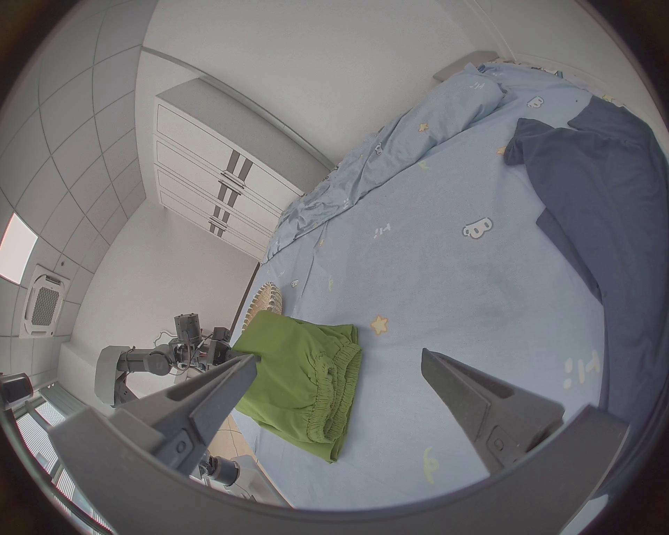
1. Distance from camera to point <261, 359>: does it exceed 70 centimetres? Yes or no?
no
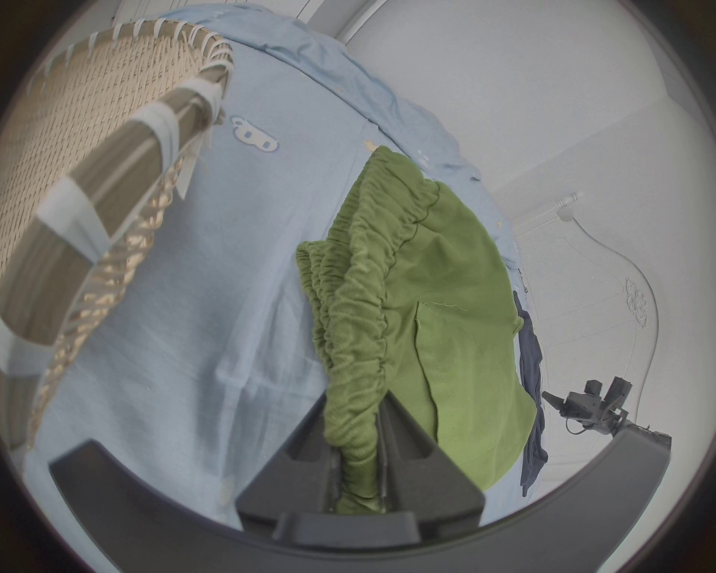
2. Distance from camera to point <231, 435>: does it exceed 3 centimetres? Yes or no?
yes
